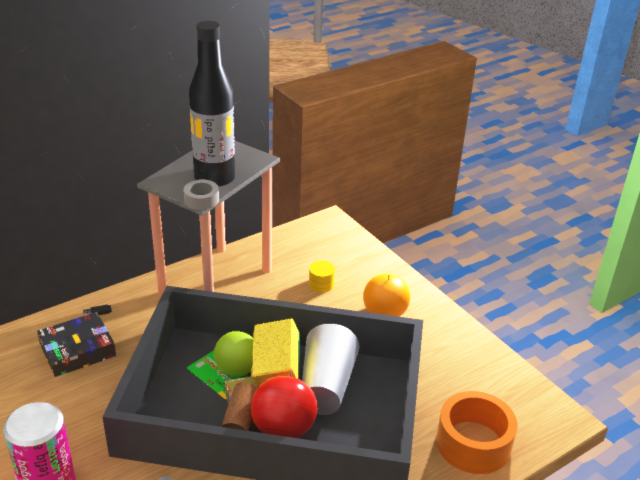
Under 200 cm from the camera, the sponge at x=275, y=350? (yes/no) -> yes
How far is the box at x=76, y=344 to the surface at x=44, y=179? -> 39.9 cm
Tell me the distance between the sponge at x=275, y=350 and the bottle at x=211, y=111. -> 33.4 cm
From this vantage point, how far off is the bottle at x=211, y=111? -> 113.7 cm
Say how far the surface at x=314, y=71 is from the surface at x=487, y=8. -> 182.4 cm
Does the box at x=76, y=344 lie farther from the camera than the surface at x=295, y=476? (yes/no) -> yes
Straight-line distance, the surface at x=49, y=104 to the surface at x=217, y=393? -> 59.0 cm
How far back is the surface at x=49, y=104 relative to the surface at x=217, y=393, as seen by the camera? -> 23.9 cm
